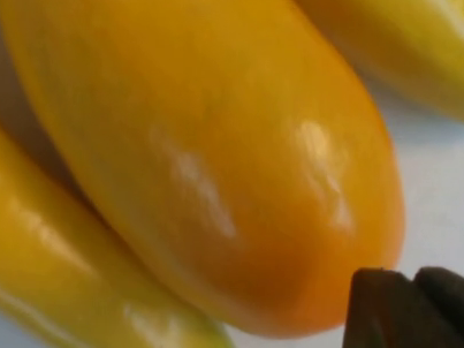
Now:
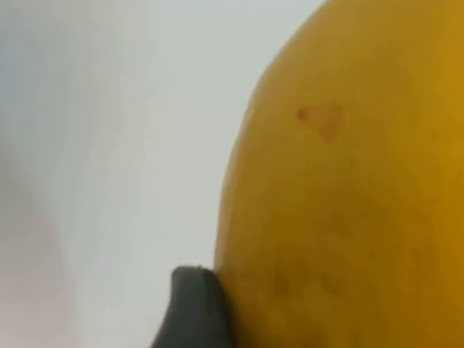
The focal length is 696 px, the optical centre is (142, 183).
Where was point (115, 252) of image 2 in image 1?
out of view
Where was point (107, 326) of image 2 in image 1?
out of view
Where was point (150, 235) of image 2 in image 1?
out of view
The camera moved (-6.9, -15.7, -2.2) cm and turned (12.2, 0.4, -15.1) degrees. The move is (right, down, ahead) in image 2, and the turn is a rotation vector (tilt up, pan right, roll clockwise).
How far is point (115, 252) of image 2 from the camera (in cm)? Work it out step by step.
Match in image 1: out of view, so can't triangulate
Depth by eye: about 21.4 cm
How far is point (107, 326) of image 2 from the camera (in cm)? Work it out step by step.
Match in image 1: out of view, so can't triangulate
Depth by eye: about 21.5 cm
